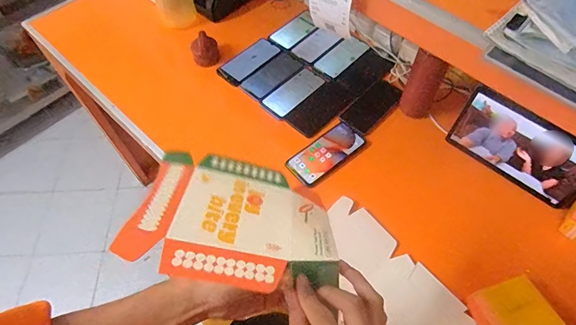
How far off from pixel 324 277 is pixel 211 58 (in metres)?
0.731

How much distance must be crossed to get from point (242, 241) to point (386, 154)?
1.728ft

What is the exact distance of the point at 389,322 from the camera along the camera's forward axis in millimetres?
622

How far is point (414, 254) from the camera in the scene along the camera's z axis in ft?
2.184

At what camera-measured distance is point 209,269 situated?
30.5 cm

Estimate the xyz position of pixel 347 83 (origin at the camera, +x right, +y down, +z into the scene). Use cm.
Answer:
(14.3, -18.6, 88.1)

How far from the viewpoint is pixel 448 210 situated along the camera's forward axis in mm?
716

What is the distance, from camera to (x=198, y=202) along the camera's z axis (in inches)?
14.14

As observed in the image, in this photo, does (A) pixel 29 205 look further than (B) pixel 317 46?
Yes

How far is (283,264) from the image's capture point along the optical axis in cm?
32.3

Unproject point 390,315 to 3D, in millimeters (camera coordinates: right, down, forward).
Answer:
(175, 260, 625)

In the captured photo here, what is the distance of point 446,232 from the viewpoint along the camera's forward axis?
68.2 centimetres

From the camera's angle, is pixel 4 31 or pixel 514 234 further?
pixel 4 31

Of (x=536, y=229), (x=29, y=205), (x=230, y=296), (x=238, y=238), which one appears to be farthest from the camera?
(x=29, y=205)

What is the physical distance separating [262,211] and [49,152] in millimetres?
1754

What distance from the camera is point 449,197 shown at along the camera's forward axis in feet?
2.469

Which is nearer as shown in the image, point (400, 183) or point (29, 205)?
point (400, 183)

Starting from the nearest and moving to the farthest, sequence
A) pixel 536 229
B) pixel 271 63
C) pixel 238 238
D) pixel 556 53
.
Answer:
pixel 238 238, pixel 556 53, pixel 536 229, pixel 271 63

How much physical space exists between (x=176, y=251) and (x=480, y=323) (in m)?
0.519

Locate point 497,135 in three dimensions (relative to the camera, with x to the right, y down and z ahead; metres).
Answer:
(0.393, -0.050, 0.688)

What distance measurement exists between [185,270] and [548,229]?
69.5 centimetres

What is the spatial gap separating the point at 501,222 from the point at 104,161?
157.2 centimetres

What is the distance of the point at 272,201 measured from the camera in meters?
0.389
